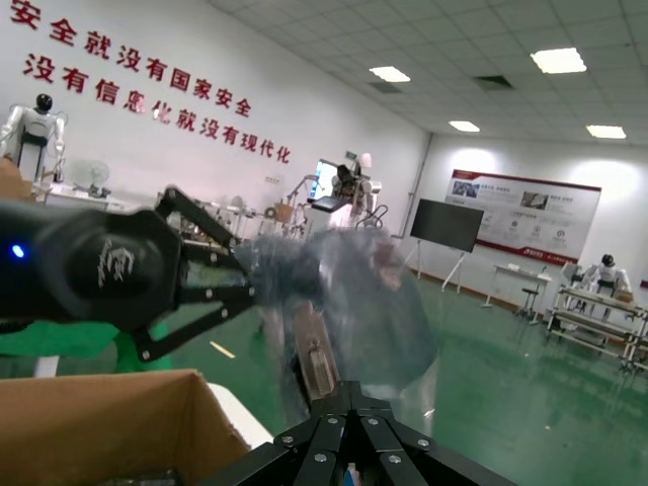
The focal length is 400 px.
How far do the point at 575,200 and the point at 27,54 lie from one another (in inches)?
305.30

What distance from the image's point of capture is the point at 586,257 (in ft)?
20.102

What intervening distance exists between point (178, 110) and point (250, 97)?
3.576 feet

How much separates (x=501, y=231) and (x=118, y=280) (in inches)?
290.95

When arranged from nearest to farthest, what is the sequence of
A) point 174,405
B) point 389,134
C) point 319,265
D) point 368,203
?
point 319,265 < point 174,405 < point 368,203 < point 389,134

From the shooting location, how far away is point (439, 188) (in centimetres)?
787.2

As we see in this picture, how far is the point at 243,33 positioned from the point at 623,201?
20.326ft

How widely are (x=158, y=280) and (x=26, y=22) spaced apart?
5962mm

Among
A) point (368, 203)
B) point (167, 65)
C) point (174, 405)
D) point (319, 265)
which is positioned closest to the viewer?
point (319, 265)

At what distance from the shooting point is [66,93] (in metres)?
4.832

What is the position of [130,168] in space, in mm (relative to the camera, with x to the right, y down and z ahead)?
(-2695, -1060, 5423)

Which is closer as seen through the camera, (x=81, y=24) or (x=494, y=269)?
(x=81, y=24)

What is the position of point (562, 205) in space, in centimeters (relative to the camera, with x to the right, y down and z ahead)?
(381.9, -65.7, 636.1)

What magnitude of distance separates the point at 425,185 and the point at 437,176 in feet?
1.075

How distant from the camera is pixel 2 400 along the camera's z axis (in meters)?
0.404

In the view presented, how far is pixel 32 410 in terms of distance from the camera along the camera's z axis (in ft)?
1.376

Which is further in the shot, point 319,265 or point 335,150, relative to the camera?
point 335,150

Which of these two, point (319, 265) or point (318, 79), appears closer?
point (319, 265)

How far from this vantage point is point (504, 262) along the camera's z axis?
683.6cm

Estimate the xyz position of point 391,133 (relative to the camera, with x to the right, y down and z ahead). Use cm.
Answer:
(125.0, -215.9, 760.9)

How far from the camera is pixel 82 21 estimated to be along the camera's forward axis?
4745 mm

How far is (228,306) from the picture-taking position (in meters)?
0.285

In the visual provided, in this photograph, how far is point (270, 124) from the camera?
633.1 cm
